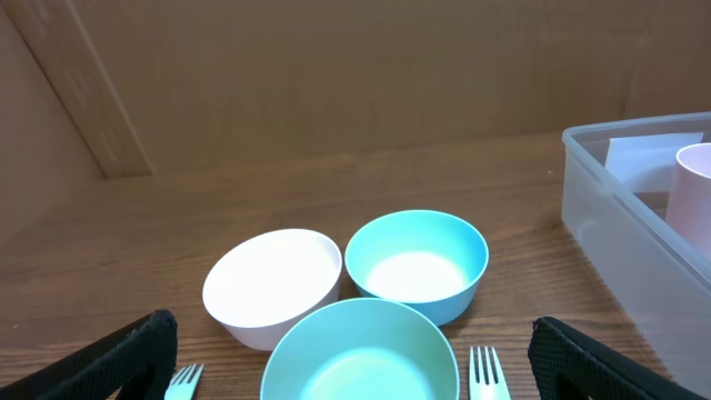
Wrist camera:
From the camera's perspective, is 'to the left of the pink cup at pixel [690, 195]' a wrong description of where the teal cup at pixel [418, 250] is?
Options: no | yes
no
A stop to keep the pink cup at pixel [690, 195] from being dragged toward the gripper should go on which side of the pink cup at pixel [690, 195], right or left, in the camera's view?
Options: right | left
left
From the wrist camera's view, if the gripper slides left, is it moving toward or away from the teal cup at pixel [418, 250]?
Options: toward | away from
away from
